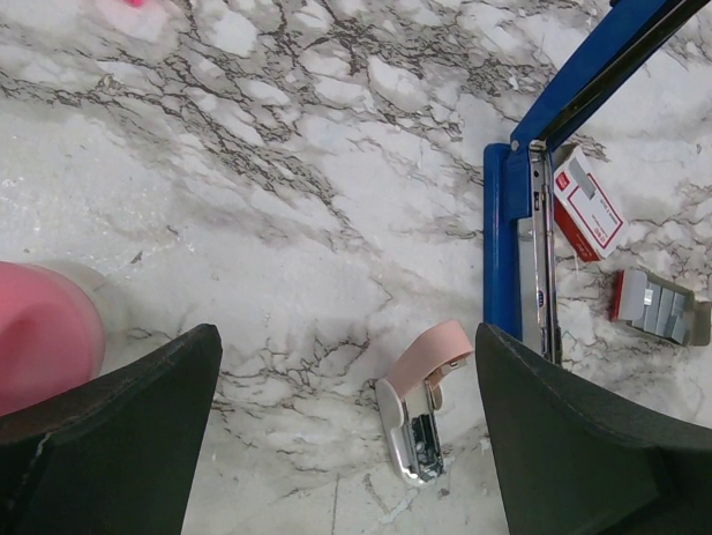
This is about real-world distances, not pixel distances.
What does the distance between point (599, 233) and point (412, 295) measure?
0.13 meters

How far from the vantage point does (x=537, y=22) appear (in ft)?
1.05

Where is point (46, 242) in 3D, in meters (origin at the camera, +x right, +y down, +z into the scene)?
(-0.129, -0.011, 0.211)

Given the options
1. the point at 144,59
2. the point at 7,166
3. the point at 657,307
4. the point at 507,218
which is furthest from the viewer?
the point at 657,307

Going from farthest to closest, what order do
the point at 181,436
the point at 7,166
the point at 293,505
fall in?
the point at 293,505 > the point at 7,166 > the point at 181,436

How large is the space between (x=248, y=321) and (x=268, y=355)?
1.9cm

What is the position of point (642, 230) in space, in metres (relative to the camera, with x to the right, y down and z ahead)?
(0.206, -0.027, 0.352)

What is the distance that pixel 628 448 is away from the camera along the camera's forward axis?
0.06 m

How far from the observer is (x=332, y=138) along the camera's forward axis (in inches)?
10.31

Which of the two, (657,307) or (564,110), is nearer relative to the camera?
(564,110)

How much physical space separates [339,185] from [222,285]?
0.08 m

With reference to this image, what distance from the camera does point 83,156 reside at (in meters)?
0.22

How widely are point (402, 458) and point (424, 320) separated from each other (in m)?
0.07

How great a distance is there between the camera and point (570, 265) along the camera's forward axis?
12.79 inches

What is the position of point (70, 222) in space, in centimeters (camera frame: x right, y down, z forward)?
(-12.1, -1.9, 21.4)

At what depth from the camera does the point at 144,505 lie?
0.324 ft

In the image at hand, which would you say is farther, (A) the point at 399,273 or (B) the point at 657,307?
(B) the point at 657,307

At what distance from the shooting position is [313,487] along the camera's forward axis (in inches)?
9.93

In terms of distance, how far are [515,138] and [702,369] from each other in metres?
0.25

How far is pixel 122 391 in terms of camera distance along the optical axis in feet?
0.30

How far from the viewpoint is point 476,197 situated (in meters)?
0.30

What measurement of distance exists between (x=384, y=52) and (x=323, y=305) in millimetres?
143

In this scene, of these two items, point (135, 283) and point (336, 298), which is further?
point (336, 298)
